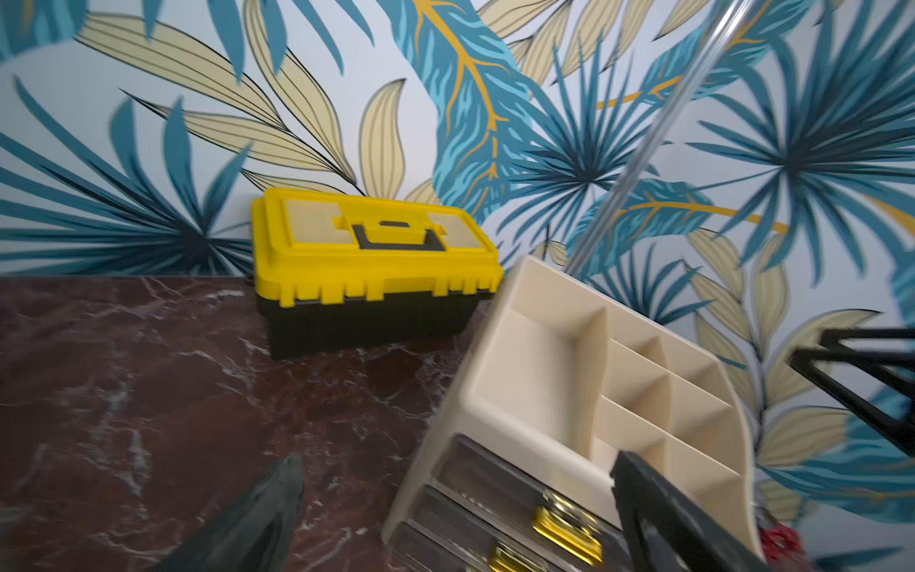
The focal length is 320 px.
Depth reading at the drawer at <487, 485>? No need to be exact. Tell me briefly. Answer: Its depth is about 0.22 metres.
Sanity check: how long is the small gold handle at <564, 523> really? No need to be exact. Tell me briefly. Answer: Maybe 0.05 metres.
